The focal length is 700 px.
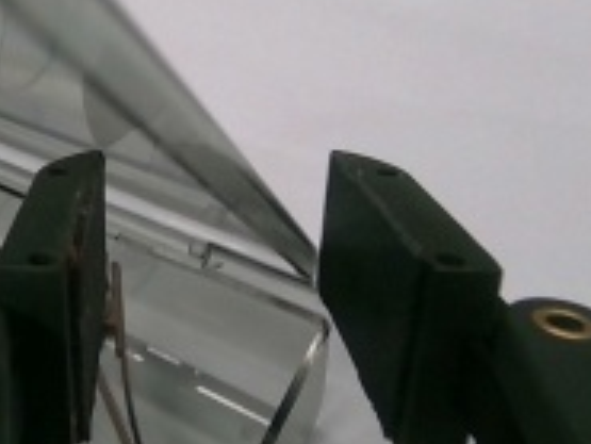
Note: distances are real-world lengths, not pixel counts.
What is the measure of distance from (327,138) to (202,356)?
3.33 inches

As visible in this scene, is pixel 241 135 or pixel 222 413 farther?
pixel 241 135

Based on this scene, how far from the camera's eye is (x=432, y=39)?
0.257 meters

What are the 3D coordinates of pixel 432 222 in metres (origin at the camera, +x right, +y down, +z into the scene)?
(0.015, 0.000, 0.086)

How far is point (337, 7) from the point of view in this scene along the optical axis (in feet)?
0.884

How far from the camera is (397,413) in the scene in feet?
0.273

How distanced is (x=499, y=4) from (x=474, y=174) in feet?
0.268

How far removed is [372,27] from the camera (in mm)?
262

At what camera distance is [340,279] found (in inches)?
3.88

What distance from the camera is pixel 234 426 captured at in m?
0.176

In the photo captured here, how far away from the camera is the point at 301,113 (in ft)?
0.781

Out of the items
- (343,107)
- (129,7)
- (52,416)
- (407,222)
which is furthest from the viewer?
(129,7)

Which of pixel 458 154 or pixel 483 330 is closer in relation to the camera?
pixel 483 330

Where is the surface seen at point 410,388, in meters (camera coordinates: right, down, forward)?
(0.012, 0.018, 0.081)

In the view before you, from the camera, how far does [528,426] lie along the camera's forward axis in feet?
0.218

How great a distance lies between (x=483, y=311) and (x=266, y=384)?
11.2 centimetres

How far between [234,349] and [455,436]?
0.364 ft

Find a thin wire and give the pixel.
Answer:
(129, 416)
